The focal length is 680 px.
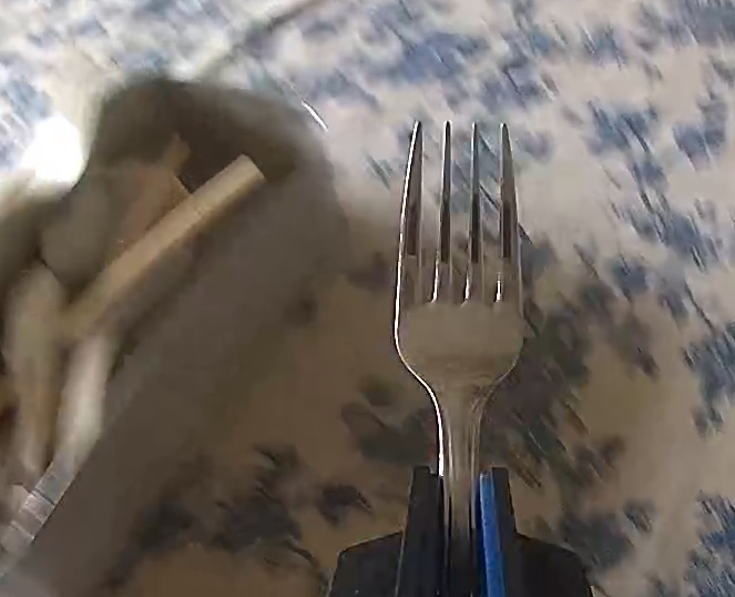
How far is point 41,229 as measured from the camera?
273 mm

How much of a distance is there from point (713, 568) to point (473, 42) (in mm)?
302

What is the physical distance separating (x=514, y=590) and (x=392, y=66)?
324 mm

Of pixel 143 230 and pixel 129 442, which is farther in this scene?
pixel 143 230

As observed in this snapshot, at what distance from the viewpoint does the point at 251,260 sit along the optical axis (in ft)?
0.728

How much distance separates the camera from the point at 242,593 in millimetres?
200

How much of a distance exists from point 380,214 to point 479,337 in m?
0.162

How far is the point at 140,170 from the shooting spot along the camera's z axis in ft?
0.913

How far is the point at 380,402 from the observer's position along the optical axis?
0.236m

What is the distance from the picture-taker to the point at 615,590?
0.185 meters

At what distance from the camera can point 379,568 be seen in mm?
93

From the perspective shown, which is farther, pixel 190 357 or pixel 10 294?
pixel 10 294

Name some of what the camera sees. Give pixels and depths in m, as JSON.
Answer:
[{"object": "bin", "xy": [151, 373], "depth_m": 0.194}, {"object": "metal fork", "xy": [459, 330], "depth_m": 0.138}]

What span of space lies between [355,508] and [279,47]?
0.928 ft

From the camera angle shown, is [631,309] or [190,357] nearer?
[190,357]

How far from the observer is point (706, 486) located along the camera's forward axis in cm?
20.0

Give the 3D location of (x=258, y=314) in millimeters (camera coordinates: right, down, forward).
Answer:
(-38, 5, 239)

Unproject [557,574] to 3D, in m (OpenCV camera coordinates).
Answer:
(0.027, 0.040, 0.090)
